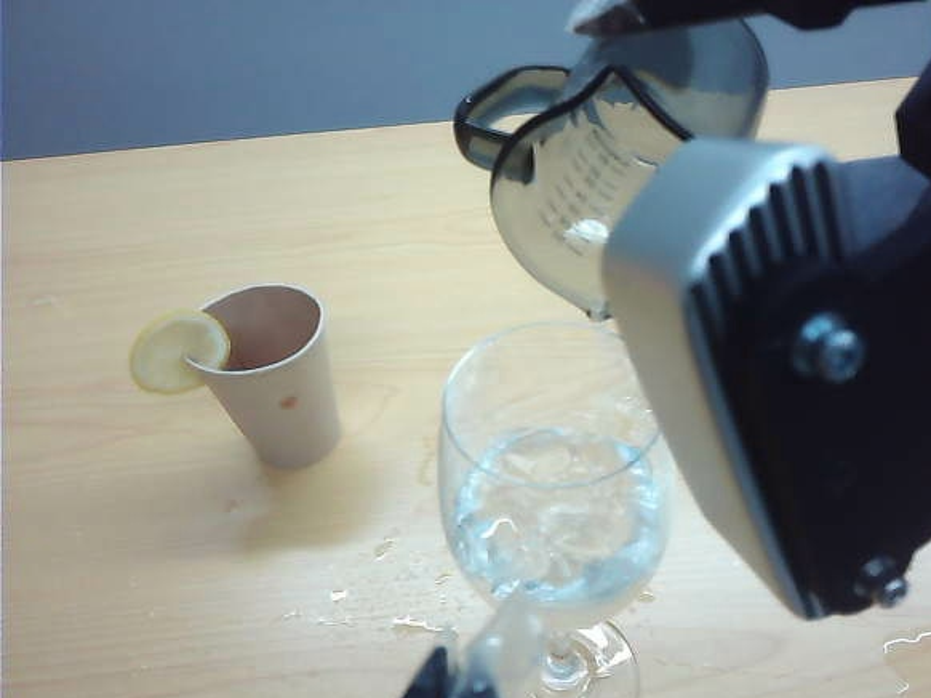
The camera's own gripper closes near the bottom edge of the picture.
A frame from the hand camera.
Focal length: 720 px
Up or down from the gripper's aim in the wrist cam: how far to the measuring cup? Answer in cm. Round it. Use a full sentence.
In the gripper frame, the vertical correction needed to align with the measuring cup is 6 cm up.
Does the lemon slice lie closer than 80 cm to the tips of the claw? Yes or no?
Yes.
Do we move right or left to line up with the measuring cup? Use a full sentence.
To bring the tool in line with the measuring cup, nudge it right.
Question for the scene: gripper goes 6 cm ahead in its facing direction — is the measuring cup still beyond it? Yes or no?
Yes.
